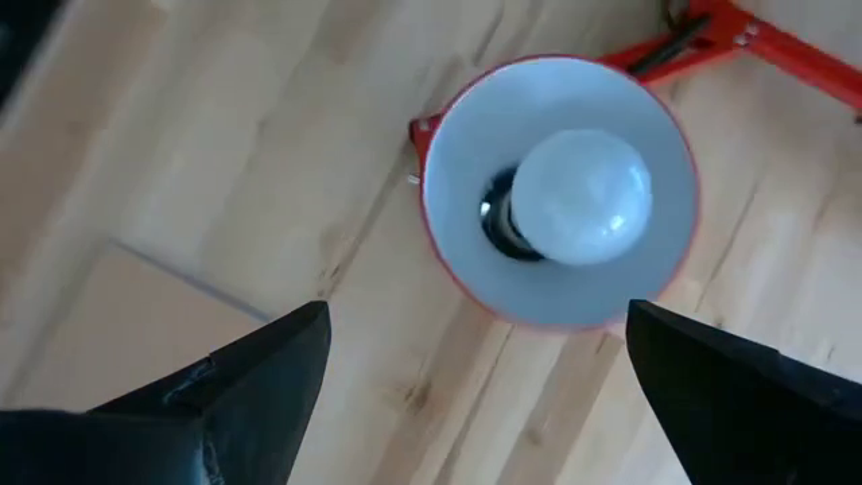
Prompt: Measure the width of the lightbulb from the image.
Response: 6.2 cm

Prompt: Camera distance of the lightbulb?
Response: 18.0 cm

